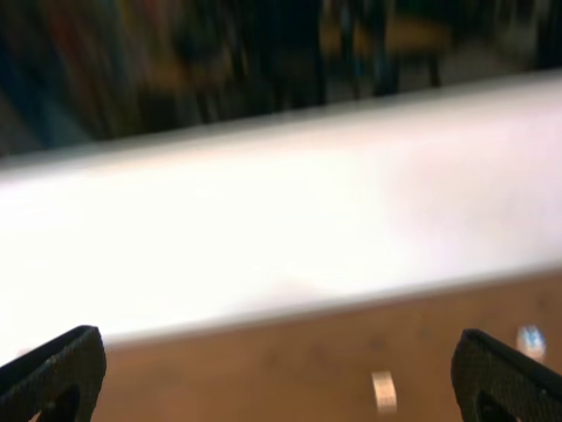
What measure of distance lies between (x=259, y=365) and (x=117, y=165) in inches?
17.23

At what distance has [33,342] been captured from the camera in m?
0.85

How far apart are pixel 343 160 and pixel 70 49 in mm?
456

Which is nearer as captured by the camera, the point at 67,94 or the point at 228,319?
the point at 67,94

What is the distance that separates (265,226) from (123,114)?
1.029 ft

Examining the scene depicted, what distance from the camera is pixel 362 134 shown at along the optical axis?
2.094 ft

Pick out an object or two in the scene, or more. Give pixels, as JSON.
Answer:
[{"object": "white wall band", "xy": [272, 223]}]

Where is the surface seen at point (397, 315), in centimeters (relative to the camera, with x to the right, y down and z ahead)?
(23.0, 20.7, 75.4)

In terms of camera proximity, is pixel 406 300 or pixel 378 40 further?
pixel 406 300

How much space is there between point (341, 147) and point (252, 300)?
15.28 inches

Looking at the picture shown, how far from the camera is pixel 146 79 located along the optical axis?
577mm

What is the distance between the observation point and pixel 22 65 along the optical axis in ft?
1.82

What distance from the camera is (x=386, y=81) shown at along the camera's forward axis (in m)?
0.60

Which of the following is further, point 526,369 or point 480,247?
point 480,247

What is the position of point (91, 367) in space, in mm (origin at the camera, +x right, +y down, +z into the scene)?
(-45, 37, 90)

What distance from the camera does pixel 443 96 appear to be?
2.032ft

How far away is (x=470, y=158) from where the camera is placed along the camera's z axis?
679 mm

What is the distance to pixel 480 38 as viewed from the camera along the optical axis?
577 mm
